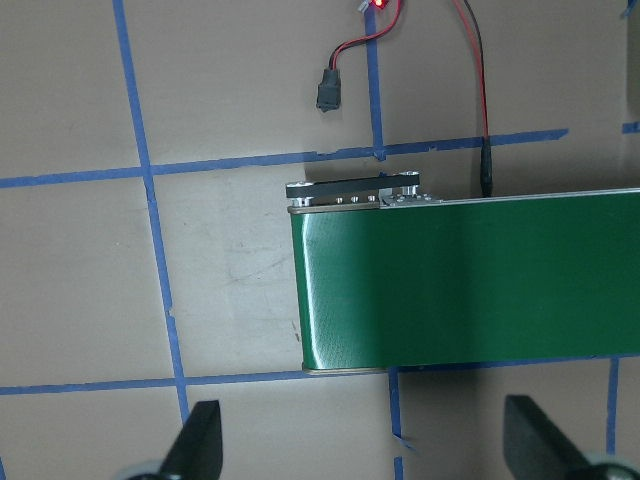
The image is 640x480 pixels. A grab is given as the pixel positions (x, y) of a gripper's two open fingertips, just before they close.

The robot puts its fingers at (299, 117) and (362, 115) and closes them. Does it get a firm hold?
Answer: No

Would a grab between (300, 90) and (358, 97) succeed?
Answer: Yes

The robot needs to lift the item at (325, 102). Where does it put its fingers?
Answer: [[307, 89], [351, 90]]

